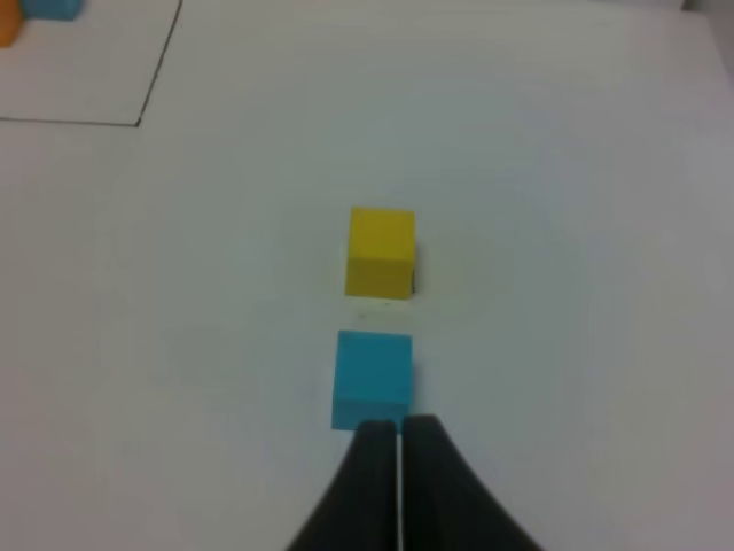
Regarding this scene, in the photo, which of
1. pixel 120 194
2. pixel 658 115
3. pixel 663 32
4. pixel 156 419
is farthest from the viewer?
pixel 663 32

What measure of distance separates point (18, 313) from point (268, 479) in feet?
0.589

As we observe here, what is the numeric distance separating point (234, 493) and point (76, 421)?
0.094 m

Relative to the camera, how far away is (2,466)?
0.354m

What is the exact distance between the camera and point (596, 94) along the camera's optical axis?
0.576m

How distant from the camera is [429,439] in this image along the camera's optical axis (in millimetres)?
106

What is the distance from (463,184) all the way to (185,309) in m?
0.214

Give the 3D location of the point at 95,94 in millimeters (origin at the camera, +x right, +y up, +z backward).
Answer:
(-206, 137, -530)

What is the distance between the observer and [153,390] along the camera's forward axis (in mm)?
385

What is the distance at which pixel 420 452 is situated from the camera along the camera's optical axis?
101 mm

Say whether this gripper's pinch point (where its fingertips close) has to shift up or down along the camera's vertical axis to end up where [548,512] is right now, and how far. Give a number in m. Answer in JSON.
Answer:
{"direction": "down", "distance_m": 0.091}

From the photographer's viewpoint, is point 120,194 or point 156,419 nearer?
point 156,419

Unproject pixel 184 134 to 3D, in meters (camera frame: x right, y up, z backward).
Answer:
(-0.135, 0.103, -0.511)

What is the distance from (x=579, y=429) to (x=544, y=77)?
319mm

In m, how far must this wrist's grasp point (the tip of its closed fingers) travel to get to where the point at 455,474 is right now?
0.027

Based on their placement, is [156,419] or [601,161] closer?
[156,419]

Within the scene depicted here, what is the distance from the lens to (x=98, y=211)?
0.461 metres

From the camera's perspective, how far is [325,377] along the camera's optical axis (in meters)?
0.398

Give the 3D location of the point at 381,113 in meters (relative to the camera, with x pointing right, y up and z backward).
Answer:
(0.009, 0.127, -0.543)

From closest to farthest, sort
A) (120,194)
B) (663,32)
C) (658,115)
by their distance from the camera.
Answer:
(120,194) → (658,115) → (663,32)

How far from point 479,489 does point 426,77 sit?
52.1cm

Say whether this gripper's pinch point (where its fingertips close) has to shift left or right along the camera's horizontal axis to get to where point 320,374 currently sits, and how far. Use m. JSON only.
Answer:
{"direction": "left", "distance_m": 0.030}

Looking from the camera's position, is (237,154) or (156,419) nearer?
(156,419)

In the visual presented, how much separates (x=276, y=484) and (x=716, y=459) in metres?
0.238

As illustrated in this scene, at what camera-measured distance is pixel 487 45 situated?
607 mm

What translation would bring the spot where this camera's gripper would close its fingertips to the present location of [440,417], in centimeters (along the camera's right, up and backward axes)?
(3.7, -4.8, -26.8)

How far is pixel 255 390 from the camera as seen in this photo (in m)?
0.390
